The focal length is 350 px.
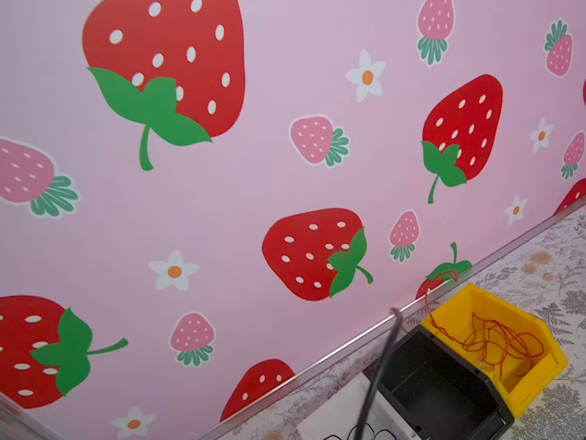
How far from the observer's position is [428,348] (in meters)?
0.527

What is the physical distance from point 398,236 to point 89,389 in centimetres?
54.9

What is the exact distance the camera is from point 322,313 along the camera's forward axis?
2.161 feet

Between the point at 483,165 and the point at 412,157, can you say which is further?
the point at 483,165

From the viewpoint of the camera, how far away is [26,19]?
431 mm

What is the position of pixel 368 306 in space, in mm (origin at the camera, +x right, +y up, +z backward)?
(151, -164, -682)

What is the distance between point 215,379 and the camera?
2.093 feet

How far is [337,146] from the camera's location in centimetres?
56.2

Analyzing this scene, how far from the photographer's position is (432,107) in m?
0.582

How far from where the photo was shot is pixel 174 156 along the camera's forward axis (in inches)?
19.99

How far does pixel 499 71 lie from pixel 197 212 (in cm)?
54.8

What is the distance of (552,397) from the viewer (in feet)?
1.411

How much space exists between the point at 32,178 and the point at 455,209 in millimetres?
643

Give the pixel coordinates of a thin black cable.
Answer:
[369,394]

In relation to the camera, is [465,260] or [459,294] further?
[465,260]

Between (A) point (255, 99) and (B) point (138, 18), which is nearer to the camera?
(B) point (138, 18)

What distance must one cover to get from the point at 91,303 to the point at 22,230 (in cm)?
11.6

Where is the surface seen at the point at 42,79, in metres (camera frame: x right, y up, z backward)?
(-0.257, 0.135, -0.450)
